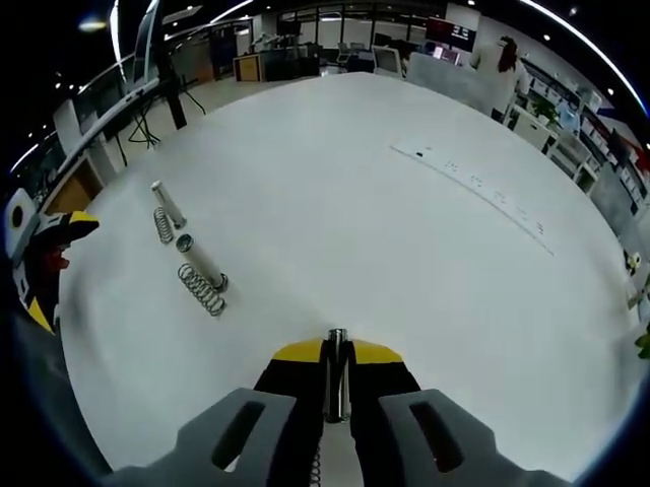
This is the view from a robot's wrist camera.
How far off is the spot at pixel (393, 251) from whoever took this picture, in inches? roughly 7.0 inches
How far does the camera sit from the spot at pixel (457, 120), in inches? roughly 16.2 inches
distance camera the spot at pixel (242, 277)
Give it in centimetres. roughly 15.9 centimetres
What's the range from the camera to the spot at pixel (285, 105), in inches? roughly 15.1 inches
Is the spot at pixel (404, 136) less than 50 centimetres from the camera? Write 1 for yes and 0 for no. 1
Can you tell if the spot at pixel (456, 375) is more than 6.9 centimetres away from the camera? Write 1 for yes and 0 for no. 1
